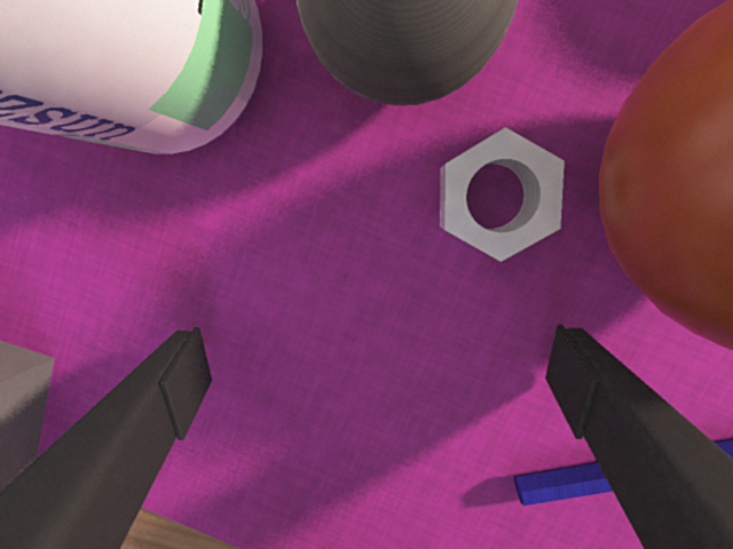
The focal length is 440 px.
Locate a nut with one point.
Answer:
(536, 195)

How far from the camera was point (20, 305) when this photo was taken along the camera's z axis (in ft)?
0.416

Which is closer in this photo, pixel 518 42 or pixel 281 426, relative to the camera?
pixel 518 42

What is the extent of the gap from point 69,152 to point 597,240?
0.141m

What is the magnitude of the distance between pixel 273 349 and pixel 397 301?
0.038 metres

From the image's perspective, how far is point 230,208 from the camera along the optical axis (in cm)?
11.7

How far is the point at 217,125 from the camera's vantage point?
0.338ft

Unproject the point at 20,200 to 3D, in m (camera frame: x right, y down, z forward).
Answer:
(-0.096, -0.021, 0.121)

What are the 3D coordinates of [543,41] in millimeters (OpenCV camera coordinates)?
(42, -56, 104)

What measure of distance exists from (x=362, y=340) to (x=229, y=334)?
3.8 cm

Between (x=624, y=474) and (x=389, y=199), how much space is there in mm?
77

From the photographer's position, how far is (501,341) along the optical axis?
117 mm

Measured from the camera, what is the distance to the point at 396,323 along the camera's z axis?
11.9cm

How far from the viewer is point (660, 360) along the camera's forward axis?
115 mm

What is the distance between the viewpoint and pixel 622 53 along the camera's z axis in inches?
4.07

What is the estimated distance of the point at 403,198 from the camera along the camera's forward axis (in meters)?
0.113
